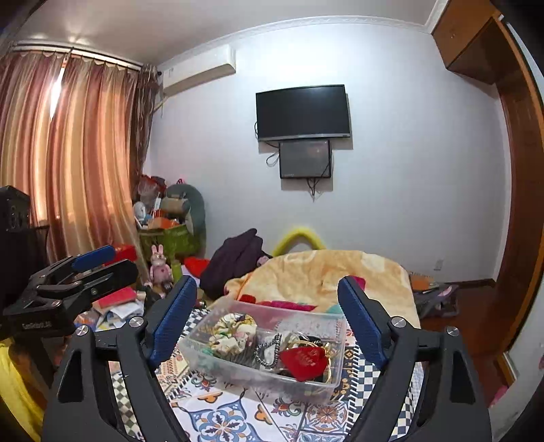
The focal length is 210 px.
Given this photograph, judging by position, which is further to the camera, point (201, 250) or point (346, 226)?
point (201, 250)

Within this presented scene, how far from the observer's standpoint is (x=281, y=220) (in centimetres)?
176.9

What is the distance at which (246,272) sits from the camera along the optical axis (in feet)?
3.302

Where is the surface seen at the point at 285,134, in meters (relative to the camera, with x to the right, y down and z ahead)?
(0.155, -0.709, 1.521)

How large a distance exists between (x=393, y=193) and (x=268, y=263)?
1142 millimetres

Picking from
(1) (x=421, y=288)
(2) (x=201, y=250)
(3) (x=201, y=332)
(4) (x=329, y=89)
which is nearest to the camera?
(3) (x=201, y=332)

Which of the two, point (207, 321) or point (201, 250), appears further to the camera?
point (201, 250)

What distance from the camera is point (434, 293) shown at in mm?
1070

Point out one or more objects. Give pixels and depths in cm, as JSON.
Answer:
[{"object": "red fabric pouch", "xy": [303, 360], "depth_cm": 25.1}]

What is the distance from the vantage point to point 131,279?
0.129 metres

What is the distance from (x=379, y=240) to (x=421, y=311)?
67.6 cm

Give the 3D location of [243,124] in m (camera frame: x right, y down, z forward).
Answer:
(-0.197, -0.882, 1.684)

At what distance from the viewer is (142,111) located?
176.0 cm

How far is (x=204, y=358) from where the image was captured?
27.3 centimetres

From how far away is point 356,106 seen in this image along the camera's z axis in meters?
1.354

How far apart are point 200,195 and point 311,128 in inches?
45.23

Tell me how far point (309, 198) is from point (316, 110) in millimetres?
710

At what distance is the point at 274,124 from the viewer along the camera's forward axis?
1527 millimetres
